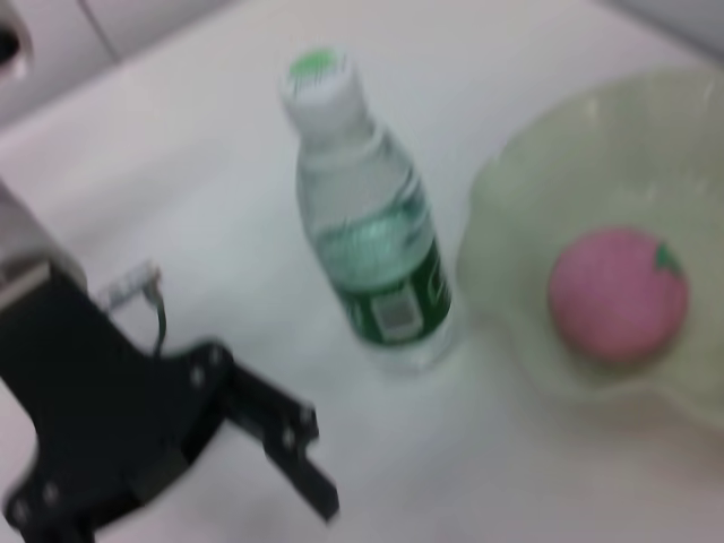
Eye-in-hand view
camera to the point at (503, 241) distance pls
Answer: Estimated at 372 millimeters.
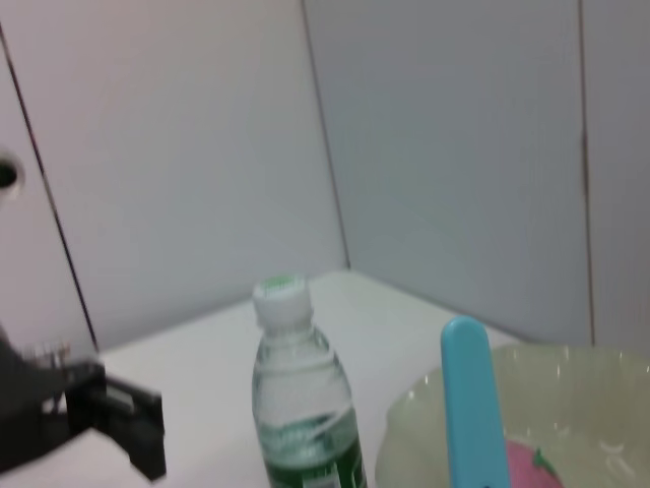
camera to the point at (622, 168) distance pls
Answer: Estimated at 461 millimeters.
